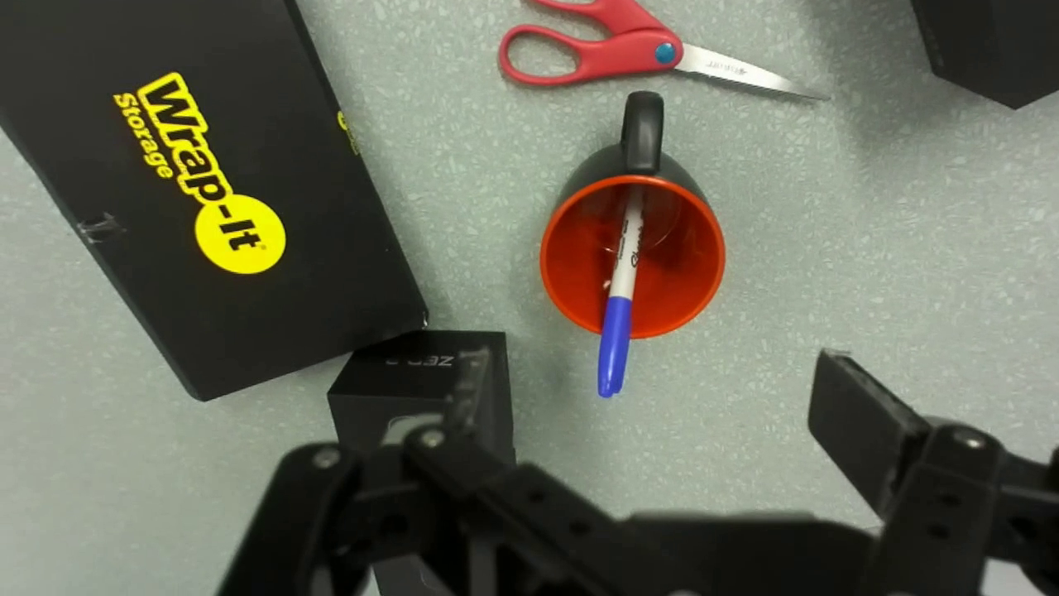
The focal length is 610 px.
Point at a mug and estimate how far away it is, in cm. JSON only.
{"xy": [678, 257], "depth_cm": 35.1}
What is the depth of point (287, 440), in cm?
51.3
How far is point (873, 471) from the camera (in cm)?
13.2
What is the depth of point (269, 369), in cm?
40.8
